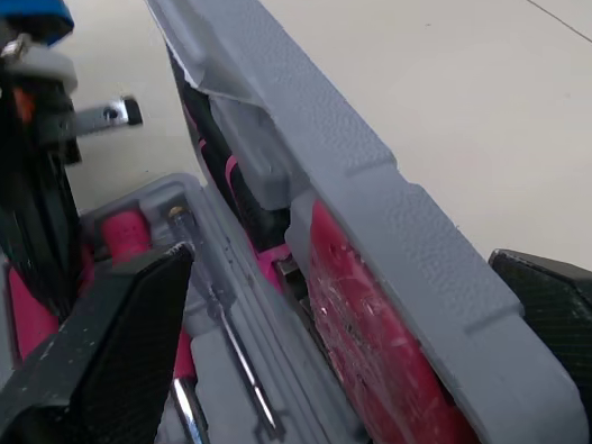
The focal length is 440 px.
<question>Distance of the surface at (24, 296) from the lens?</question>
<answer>21 cm.</answer>
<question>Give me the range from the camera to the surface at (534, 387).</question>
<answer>6 cm.</answer>
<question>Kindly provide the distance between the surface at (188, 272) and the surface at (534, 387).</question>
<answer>7 cm.</answer>
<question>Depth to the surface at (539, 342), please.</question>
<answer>7 cm.</answer>
